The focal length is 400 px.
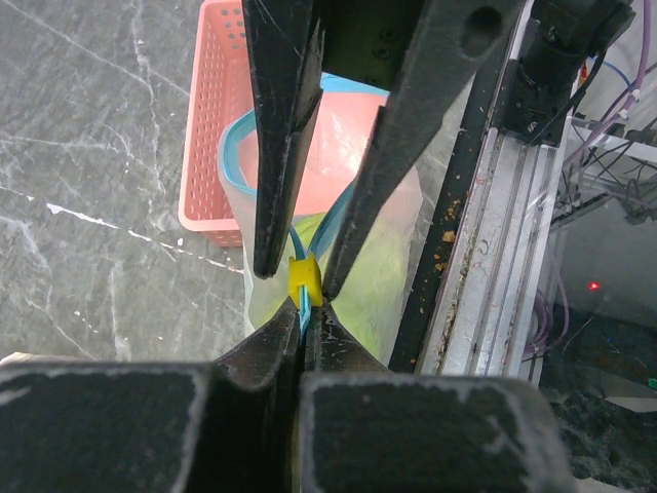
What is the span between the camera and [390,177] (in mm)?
102

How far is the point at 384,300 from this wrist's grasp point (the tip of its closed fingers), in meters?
0.12

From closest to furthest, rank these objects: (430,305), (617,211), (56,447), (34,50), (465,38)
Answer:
(56,447)
(465,38)
(430,305)
(34,50)
(617,211)

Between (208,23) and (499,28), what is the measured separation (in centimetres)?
47.0

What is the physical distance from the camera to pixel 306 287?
11.7 centimetres

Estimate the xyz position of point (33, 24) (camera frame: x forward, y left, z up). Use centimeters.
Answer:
(57.5, 42.5, 32.5)

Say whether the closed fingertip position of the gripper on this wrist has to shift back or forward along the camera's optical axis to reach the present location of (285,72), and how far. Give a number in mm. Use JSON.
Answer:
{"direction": "back", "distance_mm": 58}

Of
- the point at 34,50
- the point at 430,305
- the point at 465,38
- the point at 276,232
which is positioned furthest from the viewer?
the point at 34,50

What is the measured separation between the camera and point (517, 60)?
19.90 inches

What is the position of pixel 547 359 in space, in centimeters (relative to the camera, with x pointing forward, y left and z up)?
(80.0, -44.3, -22.2)

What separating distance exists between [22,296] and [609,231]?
104.4cm

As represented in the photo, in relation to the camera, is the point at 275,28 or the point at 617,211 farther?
the point at 617,211

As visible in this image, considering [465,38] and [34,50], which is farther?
[34,50]

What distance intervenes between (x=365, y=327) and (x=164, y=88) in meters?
0.45

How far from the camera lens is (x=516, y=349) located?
1.274ft

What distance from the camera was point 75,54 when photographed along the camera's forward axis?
1.808 ft

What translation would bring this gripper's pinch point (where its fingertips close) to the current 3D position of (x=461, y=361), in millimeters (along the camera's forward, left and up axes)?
(237, -128, -89)

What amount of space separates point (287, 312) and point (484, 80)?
0.50 metres

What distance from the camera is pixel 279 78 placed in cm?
9.3

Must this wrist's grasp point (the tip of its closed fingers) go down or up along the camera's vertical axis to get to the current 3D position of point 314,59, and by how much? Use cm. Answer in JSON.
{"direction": "up", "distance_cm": 6.8}

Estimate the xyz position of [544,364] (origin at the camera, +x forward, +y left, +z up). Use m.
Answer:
(0.797, -0.435, -0.230)

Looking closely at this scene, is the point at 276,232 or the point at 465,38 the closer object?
the point at 465,38

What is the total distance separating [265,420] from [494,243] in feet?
1.38

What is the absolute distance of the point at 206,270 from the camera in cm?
43.1

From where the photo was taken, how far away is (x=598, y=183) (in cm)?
94.0

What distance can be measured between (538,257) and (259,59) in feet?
1.34

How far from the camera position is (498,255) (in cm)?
42.2
